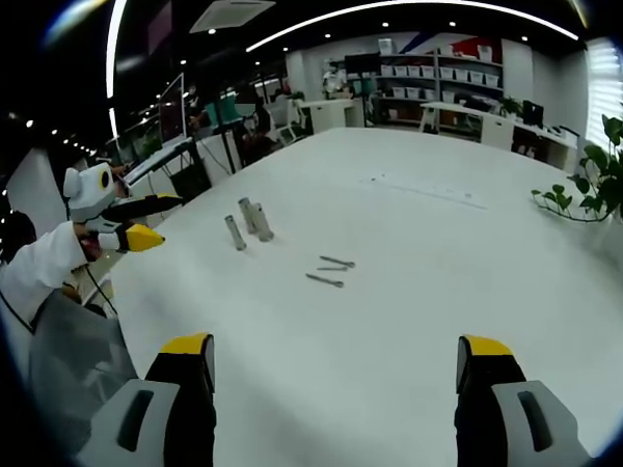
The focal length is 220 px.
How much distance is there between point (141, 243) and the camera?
0.605 ft

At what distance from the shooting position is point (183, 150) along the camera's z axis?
2.028ft

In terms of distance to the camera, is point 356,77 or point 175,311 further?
point 356,77

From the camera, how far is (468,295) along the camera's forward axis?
0.689 feet

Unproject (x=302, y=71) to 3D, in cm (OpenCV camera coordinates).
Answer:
(-28.8, -409.9, 447.3)

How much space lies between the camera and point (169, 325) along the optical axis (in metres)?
0.255

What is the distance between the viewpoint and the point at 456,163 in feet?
1.704

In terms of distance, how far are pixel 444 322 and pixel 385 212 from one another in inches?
8.94

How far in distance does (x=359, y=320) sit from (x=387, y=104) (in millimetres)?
5342

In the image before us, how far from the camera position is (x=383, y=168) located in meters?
0.540

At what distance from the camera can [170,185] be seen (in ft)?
5.568

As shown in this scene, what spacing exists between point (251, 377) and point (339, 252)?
0.669ft

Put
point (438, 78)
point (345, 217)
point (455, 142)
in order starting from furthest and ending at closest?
point (438, 78) → point (455, 142) → point (345, 217)

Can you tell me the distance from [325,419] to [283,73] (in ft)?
20.542

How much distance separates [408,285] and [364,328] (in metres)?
0.079

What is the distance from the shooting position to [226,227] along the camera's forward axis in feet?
1.432

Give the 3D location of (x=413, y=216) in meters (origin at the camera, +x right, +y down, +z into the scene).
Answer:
(0.176, -0.031, 0.352)

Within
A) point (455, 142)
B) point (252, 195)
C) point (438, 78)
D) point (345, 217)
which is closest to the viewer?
point (345, 217)

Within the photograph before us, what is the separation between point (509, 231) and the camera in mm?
271

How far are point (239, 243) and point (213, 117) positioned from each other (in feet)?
5.810

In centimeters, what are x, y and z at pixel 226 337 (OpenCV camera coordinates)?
(-10.4, 12.4, 23.2)

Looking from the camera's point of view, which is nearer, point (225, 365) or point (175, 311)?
point (225, 365)

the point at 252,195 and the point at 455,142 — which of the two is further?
the point at 455,142
